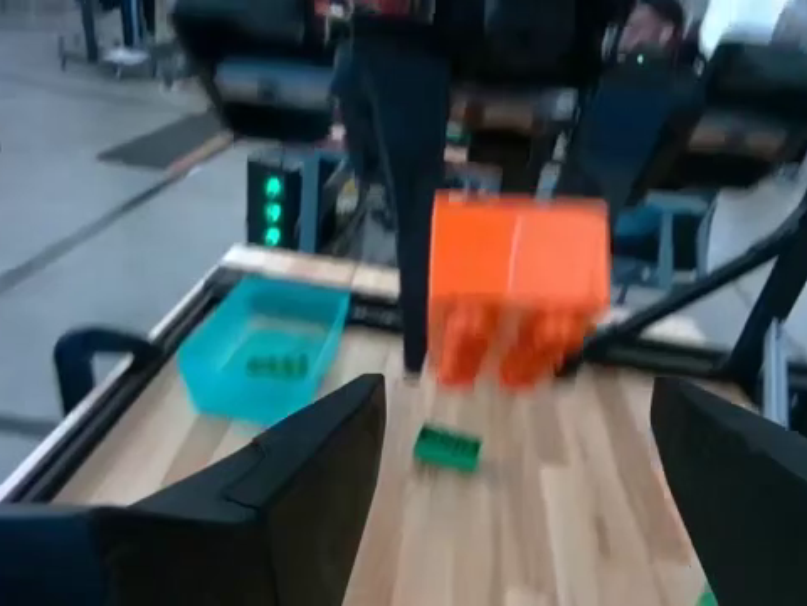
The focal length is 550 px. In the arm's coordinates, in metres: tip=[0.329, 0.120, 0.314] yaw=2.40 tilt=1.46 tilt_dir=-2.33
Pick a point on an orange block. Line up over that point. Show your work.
Orange block: at (518, 302)
Spot straight below the gripper: (529, 402)
Gap right in the picture ≈ -0.008 m
Gap up in the picture ≈ -0.002 m
Picture right, in the arm's axes = (cos(yaw), sin(yaw)) = (cos(2.40), sin(2.40)) = (-0.737, 0.675)
Picture up, in the arm's axes = (-sin(yaw), cos(yaw)) = (-0.675, -0.737)
Move = gap right * picture right + gap up * picture up = -0.008 * (-0.737, 0.675) + (-0.002) * (-0.675, -0.737) = (0.007, -0.004) m
New position = tip + move = (0.329, 0.120) + (0.007, -0.004) = (0.336, 0.116) m
Length of the move = sqrt(0.007^2 + (-0.004)^2) = 0.008 m
Lined up to begin with (within 0.02 m)? 0.008 < 0.02, so yes
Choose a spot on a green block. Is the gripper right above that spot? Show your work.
Green block: at (448, 448)
Spot straight below the gripper: (529, 402)
Gap right in the picture ≈ 0.007 m (as if seen from straight overhead; perspective puts the point's pixel left of the landing spot)
Gap up in the picture ≈ 0.325 m (as if seen from straight overhead; perspective puts the point's pixel below the landing spot)
Picture right, in the arm's axes = (cos(yaw), sin(yaw)) = (cos(2.40), sin(2.40)) = (-0.737, 0.675)
Picture up, in the arm's axes = (-sin(yaw), cos(yaw)) = (-0.675, -0.737)
Move = gap right * picture right + gap up * picture up = 0.007 * (-0.737, 0.675) + 0.325 * (-0.675, -0.737) = (-0.225, -0.235) m
New position = tip + move = (0.329, 0.120) + (-0.225, -0.235) = (0.104, -0.115) m
Length of the move = sqrt((-0.225)^2 + (-0.235)^2) = 0.325 m
Lined up (within 0.02 m)? 0.325 >= 0.02, so no
